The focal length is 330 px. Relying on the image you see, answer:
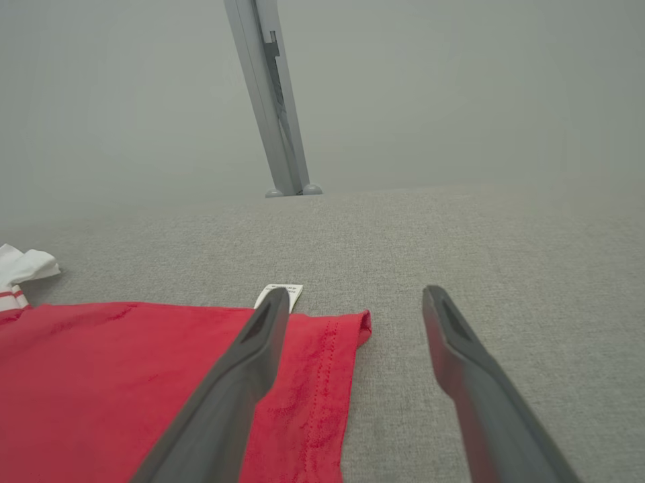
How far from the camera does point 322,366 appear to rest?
0.177 metres

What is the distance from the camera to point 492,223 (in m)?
0.282

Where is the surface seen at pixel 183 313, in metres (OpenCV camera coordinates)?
(-0.097, 0.051, 0.239)

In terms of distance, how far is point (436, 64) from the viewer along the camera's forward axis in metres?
0.496

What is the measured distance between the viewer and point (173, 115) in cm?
60.4

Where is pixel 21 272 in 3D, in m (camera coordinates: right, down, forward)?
(-0.244, 0.025, 0.279)

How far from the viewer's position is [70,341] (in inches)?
9.21

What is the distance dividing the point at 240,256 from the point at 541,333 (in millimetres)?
231

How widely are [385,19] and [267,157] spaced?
0.304 m

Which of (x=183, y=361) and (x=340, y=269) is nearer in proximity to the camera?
(x=183, y=361)

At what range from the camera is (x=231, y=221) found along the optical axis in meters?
0.353

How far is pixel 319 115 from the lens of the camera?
57.7cm

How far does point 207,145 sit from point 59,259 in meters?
0.352

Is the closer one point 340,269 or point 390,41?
point 340,269

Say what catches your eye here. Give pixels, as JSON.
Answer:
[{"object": "label", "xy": [295, 292]}]

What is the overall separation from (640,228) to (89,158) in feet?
2.848

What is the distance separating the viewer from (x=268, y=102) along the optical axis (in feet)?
1.884

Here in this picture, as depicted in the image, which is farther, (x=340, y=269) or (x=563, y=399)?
(x=340, y=269)
